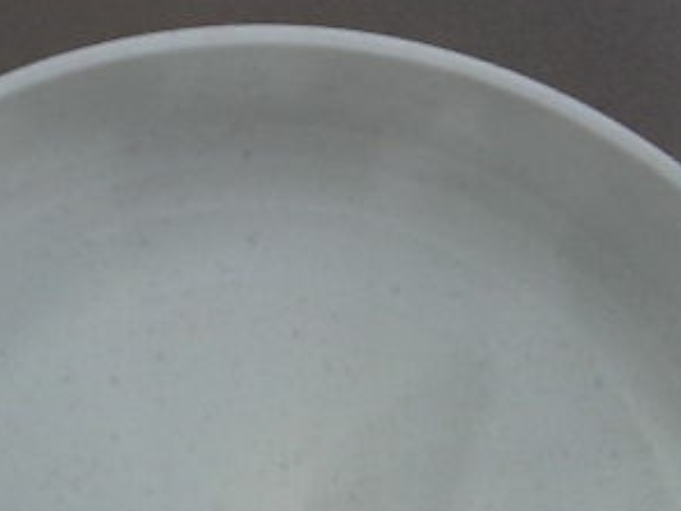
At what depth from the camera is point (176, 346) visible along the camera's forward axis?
0.179 m

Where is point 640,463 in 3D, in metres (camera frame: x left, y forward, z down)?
(-0.048, 0.182, 0.033)

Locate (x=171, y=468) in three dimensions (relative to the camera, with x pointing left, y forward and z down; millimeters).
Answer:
(29, 181, 36)

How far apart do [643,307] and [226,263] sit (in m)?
0.067

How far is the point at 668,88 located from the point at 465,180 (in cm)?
4.0

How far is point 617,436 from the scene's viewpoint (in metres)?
0.182

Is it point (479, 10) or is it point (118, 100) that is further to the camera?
point (479, 10)

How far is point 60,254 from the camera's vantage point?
174 millimetres

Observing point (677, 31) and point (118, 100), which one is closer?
point (118, 100)

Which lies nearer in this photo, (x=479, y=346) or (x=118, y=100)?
(x=118, y=100)

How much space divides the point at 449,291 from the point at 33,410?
7.3cm

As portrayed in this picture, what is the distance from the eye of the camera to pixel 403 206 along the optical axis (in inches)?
6.96

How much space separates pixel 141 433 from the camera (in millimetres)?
180

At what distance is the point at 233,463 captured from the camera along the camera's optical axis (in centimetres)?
18.1

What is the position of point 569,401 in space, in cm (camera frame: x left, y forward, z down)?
(-3.7, 18.2, 2.4)

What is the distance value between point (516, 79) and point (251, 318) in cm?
5.9

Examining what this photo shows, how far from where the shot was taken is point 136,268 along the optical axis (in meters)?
0.177

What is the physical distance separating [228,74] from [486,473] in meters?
0.079

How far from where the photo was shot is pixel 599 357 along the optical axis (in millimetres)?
180

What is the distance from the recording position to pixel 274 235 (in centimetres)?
17.8

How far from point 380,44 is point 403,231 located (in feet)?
0.118
